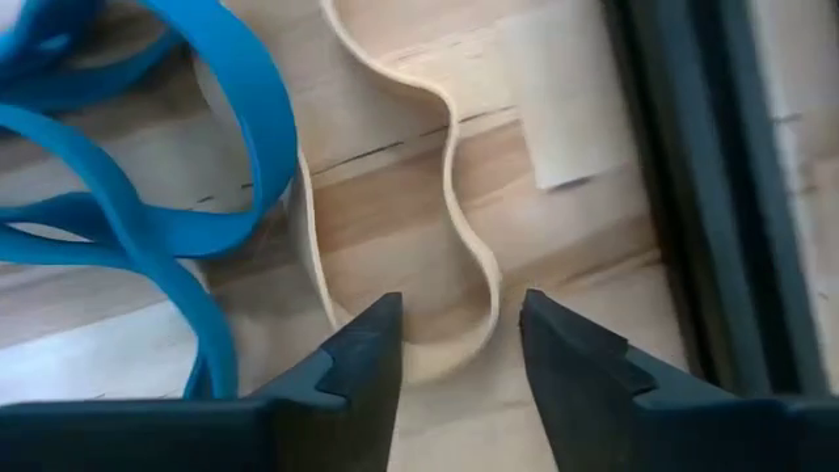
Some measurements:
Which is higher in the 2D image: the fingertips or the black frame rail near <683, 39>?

The black frame rail near <683, 39>.

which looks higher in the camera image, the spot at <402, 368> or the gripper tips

The gripper tips.

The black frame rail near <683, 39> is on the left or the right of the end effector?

Right.

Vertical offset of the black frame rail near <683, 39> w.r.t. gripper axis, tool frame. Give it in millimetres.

Up by 64 millimeters.

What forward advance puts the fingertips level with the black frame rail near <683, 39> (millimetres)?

7 millimeters.

